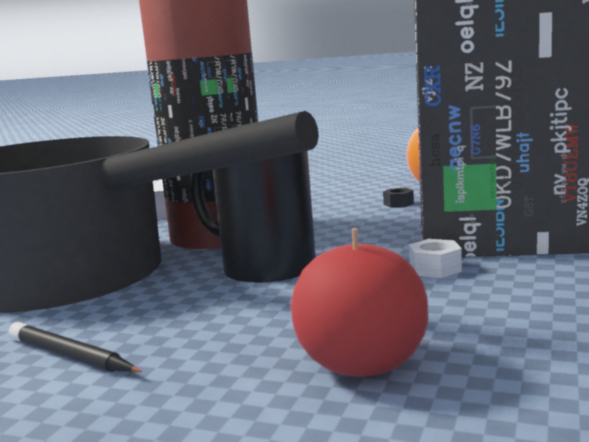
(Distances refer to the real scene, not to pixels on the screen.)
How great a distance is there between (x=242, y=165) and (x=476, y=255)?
18.2cm

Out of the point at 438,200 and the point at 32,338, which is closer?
the point at 32,338

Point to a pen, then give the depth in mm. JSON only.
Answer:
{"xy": [71, 348], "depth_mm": 384}

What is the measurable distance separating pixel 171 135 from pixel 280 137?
0.689 ft

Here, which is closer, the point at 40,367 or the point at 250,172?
the point at 40,367

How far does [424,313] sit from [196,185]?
0.262m

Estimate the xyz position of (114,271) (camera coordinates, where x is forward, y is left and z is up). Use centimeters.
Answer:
(49.2, 12.7, -3.6)

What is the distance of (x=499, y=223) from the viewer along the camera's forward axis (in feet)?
1.630

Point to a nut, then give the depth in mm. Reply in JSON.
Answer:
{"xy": [398, 197], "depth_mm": 660}

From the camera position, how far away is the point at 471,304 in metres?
0.421

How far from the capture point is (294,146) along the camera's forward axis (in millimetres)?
374

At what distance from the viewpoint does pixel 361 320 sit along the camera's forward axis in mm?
312

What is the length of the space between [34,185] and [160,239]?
183mm

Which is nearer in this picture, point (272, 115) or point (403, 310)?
point (403, 310)

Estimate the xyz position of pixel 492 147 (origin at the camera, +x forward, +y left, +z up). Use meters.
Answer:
(0.483, -0.138, 0.051)

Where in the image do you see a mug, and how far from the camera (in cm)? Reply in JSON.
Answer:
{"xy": [261, 217], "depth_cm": 47.6}

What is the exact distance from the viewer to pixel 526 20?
459 millimetres

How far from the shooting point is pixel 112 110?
2017 mm

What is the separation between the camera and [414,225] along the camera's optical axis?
0.601 metres

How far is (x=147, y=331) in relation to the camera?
0.421 meters
